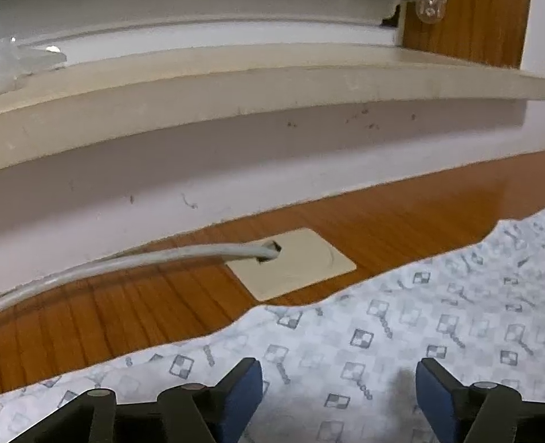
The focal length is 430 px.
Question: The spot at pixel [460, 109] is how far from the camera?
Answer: The camera is 395 millimetres from the spot at pixel [460, 109].

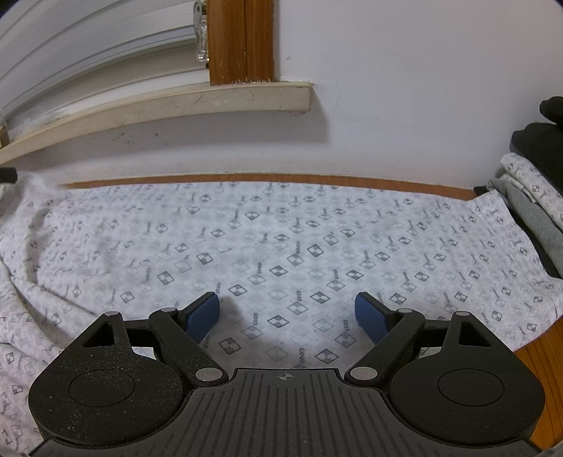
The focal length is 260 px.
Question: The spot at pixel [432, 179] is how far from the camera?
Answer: The camera is 311 millimetres from the spot at pixel [432, 179].

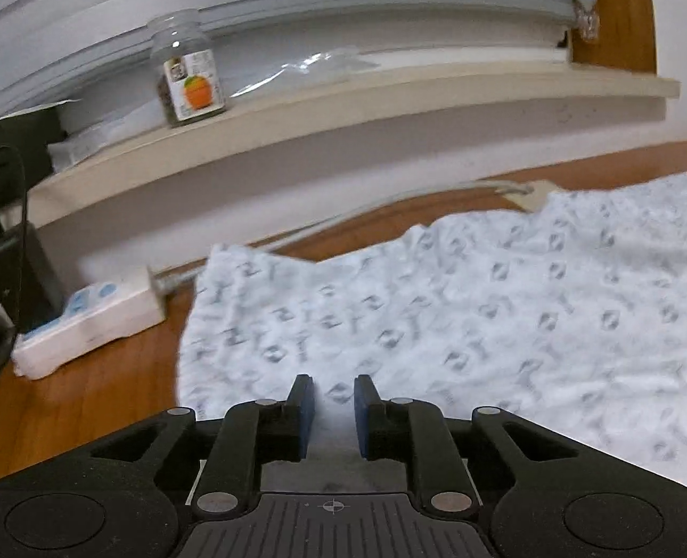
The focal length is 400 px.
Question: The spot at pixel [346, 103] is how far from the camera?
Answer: The camera is 266 millimetres from the spot at pixel [346, 103].

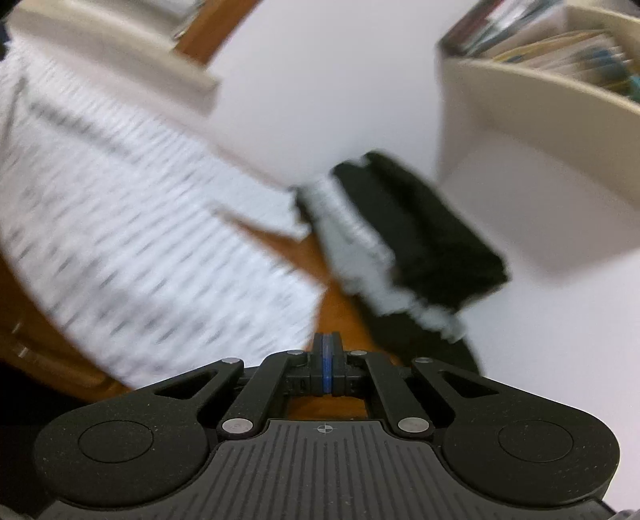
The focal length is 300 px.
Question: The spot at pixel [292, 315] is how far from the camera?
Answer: The camera is 247 millimetres from the spot at pixel [292, 315].

